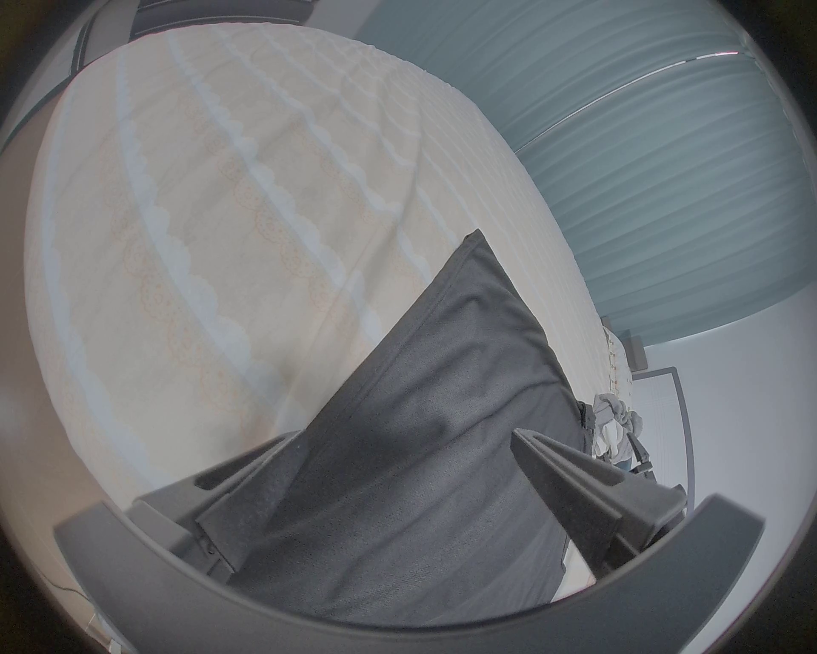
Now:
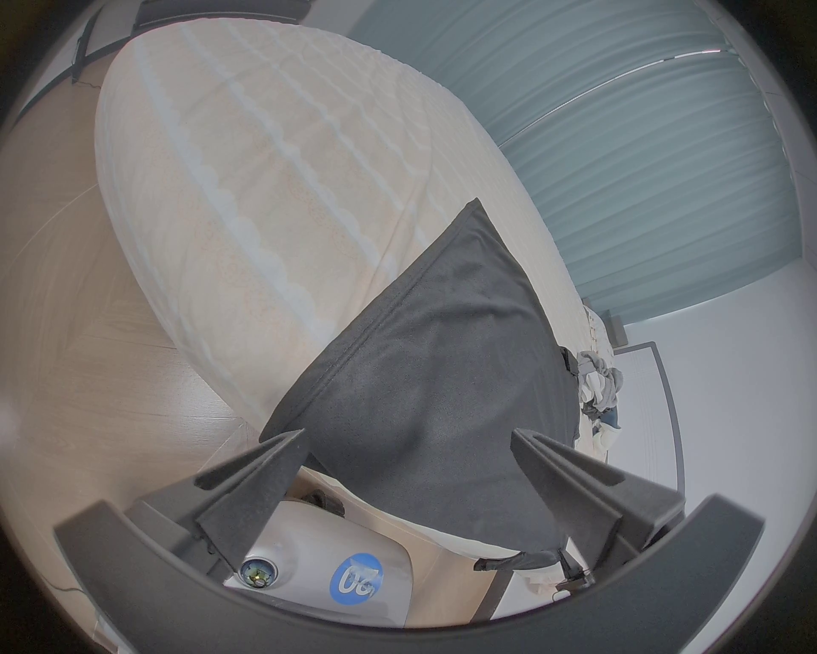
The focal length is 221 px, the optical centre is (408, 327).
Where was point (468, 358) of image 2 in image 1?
[431, 502]
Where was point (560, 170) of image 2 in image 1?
[582, 178]
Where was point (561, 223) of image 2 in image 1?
[583, 236]
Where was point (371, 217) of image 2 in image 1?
[275, 312]
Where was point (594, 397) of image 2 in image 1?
[608, 450]
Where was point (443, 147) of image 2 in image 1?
[439, 156]
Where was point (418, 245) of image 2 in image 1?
[364, 341]
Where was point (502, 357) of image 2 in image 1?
[490, 472]
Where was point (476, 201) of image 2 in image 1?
[480, 232]
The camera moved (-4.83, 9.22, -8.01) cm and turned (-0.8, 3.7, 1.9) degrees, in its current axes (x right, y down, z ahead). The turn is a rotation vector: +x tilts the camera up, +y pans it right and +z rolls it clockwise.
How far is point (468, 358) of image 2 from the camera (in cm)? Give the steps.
In image 1: (431, 502)
Lens distortion: too large to triangulate
Estimated depth ≈ 21.6 cm
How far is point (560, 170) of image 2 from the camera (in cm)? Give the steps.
In image 1: (582, 178)
Lens distortion: too large to triangulate
Estimated depth ≈ 109.4 cm
